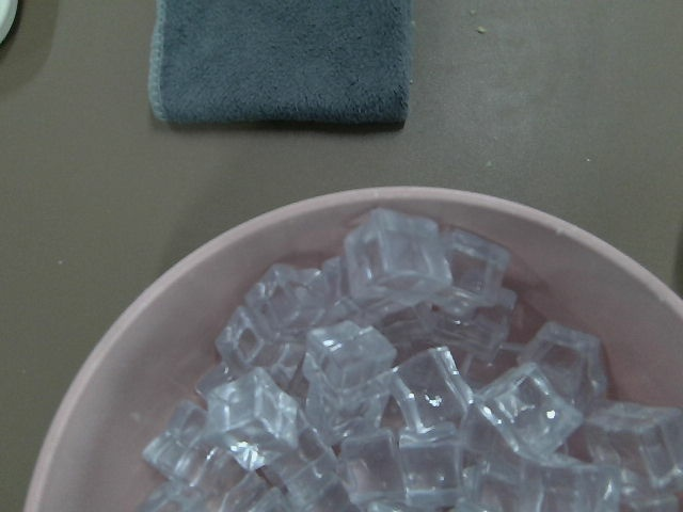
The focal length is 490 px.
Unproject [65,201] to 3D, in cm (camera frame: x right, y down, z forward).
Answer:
(-13.6, -2.6, 24.2)

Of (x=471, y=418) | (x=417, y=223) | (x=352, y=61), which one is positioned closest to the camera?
(x=417, y=223)

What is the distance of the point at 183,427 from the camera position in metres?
0.168

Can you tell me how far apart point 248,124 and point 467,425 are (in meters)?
0.169

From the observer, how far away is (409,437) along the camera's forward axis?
173 mm

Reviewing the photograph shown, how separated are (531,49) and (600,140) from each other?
0.183 ft

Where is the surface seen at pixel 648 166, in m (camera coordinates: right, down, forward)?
(0.146, -0.042, 0.235)

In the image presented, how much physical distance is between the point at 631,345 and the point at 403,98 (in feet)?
0.460

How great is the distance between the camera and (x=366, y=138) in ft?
0.790

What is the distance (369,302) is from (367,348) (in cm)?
1.9

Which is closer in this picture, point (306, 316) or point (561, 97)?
point (306, 316)

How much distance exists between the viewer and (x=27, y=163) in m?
0.245

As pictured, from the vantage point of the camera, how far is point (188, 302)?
14.7cm

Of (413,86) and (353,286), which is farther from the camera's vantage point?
(413,86)

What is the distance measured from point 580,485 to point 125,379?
0.145 metres

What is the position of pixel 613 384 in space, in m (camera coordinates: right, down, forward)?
(0.087, 0.042, 0.158)

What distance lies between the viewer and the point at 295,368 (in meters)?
0.171

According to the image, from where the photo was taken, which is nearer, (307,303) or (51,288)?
(307,303)

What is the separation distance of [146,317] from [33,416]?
0.466 feet

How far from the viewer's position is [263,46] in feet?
0.778

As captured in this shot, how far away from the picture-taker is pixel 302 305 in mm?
163

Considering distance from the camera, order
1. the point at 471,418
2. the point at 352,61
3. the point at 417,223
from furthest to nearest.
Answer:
the point at 352,61 > the point at 471,418 > the point at 417,223

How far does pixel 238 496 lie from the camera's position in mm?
170
